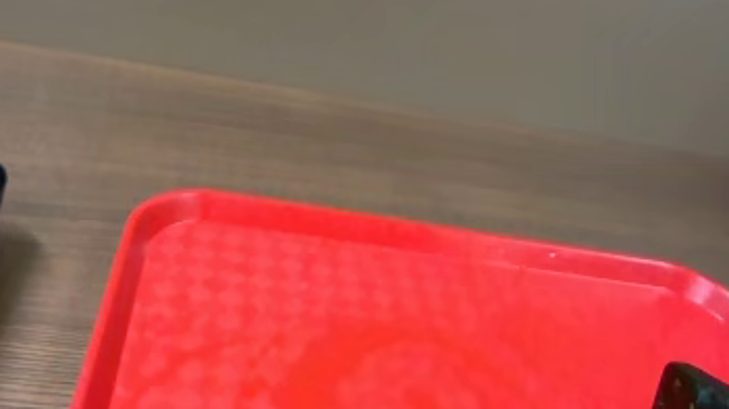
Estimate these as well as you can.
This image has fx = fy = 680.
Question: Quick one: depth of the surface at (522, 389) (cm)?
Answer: 36.7

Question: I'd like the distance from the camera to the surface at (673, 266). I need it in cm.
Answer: 48.9

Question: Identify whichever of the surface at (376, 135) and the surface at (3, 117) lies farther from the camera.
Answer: surface at (376, 135)

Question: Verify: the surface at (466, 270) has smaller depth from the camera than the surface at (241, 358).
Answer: No.

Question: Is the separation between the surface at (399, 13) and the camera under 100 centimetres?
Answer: Yes.

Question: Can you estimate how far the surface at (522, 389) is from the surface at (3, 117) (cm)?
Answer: 38.0

